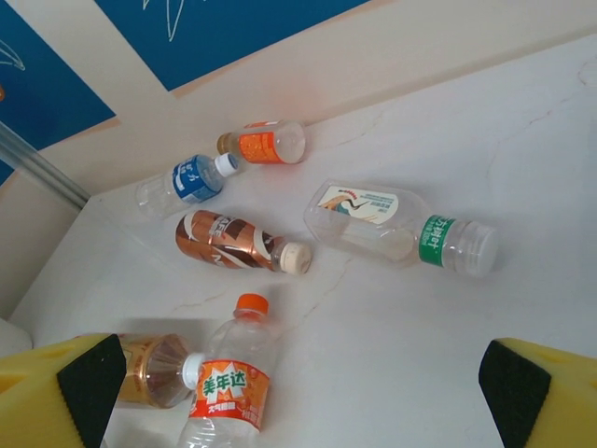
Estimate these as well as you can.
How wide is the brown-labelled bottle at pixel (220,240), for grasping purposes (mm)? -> 50 mm.
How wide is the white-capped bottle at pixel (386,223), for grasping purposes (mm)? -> 62 mm.
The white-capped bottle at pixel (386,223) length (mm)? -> 162 mm.
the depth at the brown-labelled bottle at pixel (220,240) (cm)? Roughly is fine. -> 39 cm.
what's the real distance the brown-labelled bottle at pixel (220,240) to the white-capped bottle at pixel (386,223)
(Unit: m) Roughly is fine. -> 0.18 m.
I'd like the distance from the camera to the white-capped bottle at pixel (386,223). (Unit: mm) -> 298 mm.
